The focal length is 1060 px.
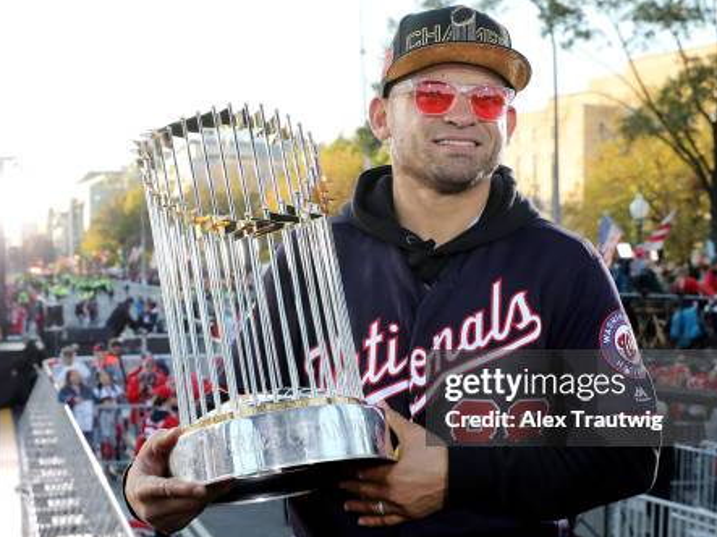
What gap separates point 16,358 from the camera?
73.8 feet

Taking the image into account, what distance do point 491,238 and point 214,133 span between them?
0.61 meters

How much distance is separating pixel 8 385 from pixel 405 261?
2167 cm

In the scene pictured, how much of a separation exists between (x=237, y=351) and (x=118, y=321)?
2975 cm

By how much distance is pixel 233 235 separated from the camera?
199 cm

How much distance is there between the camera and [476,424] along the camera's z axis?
6.89 feet

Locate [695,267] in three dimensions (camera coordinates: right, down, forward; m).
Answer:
(7.39, -0.02, 23.52)

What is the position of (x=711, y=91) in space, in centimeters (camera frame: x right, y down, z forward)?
(858, -431, 2616)

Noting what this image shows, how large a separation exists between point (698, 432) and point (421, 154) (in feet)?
35.8

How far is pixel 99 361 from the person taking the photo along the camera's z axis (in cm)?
1840

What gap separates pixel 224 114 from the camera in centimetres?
201

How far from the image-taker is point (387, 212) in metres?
2.37

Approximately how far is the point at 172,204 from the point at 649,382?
0.99 meters

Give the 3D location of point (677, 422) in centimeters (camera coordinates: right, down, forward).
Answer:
(353, 171, 1182)

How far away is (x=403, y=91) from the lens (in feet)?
7.45

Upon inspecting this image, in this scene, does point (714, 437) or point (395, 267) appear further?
point (714, 437)

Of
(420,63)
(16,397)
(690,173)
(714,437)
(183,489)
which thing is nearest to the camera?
(183,489)

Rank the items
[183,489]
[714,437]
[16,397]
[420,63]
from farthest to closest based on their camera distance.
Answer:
[16,397] → [714,437] → [420,63] → [183,489]

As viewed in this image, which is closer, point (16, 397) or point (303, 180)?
point (303, 180)

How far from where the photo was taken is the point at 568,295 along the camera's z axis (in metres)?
2.09

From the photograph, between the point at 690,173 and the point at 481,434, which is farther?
the point at 690,173

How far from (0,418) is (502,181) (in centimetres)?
2076

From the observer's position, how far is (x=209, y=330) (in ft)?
6.85
